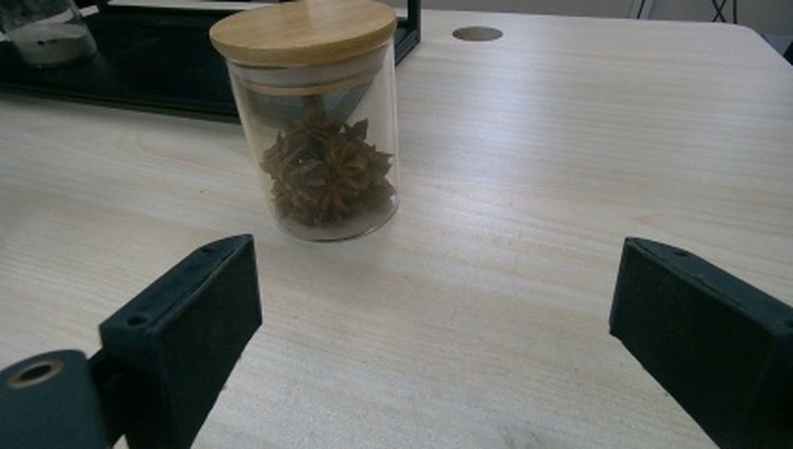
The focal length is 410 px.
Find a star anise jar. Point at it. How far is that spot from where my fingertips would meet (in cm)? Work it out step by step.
Where the fingertips would meet: pixel (428, 248), depth ≈ 11.2 cm
Star anise jar: pixel (307, 51), depth ≈ 12.7 cm
Ahead = object depth - fingertip depth = 12.7 - 11.2 = 1.5 cm
Right of the fingertips ≈ -3.6 cm
Down from the fingertips ≈ -6.1 cm
Straight-line distance = √(ahead² + right² + down²) = √(1.5² + (-3.6)² + (-6.1)²) = 7.2 cm
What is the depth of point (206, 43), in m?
0.376
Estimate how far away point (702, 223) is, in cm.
18.3
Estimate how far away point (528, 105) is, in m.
0.277
